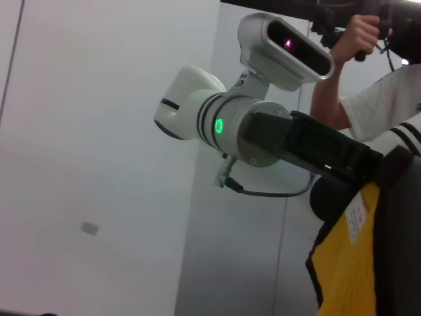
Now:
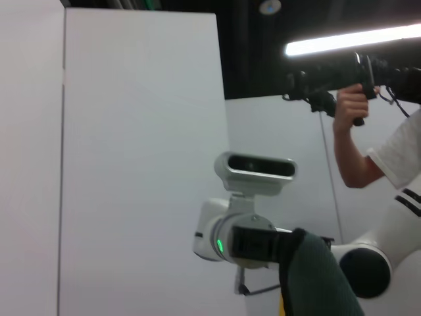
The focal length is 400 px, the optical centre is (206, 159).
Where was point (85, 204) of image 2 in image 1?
[37, 67]
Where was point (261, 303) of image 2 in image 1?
[195, 216]
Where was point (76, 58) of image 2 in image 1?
out of view
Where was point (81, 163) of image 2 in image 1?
[41, 19]
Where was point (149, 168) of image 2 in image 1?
[119, 47]
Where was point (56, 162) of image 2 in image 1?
[12, 8]
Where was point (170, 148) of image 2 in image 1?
[147, 32]
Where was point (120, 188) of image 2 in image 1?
[80, 60]
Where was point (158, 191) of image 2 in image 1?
[123, 77]
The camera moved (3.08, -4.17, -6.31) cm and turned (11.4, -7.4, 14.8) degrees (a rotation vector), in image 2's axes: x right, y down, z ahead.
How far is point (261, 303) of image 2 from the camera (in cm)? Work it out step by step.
Match in image 1: (195, 216)
Lens distortion: small
Corrected for the turn = (195, 216) rotated by (-11.4, 7.4, -14.8) degrees = (274, 295)
Disparity in x = 274 − 261 = 13 px
Pixels from centre = 274 − 206 = 68 px
Depth = (focal length × move right − pixels from centre × move ahead) ÷ disparity = (400 × 3.08 − 68 × (-6.31)) ÷ 13 = (1232 − (-429.08)) ÷ 13 = 1661.08 ÷ 13 = 127.8 cm
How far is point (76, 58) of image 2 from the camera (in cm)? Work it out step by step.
Match in image 1: out of view, so can't triangulate
Depth ≈ 99.0 cm
